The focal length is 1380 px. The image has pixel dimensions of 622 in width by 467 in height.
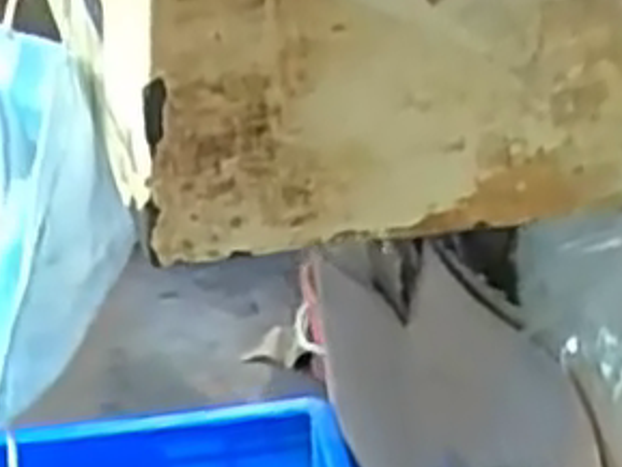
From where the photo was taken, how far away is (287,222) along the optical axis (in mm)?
468

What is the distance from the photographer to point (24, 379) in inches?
21.20

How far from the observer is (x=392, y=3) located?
434mm

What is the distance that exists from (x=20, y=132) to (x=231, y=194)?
145mm

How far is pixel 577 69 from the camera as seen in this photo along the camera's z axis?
471mm

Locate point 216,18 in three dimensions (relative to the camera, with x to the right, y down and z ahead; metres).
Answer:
(-0.029, -0.065, 0.420)

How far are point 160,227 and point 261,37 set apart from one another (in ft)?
0.235

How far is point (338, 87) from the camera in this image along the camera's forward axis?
1.461ft

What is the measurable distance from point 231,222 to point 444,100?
8.1cm

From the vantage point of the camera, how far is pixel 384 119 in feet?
1.504

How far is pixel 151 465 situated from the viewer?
0.803m

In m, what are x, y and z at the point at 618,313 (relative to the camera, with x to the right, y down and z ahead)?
(0.116, 0.030, 0.529)

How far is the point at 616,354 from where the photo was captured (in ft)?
1.748

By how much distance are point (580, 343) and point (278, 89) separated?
0.174 metres

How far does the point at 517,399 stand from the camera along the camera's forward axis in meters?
0.590

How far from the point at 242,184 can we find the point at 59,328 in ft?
0.405

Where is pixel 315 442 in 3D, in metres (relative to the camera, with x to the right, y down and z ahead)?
(0.002, 0.120, 0.793)
